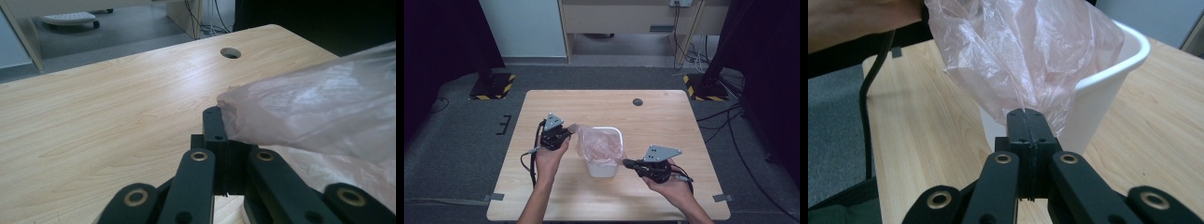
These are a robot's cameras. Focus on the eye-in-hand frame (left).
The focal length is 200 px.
the surface at (219, 17) range from camera - 1.91 m.
depth reading for the surface at (197, 30) - 1.72 m.
lens-to-surface at (109, 56) distance - 1.46 m.
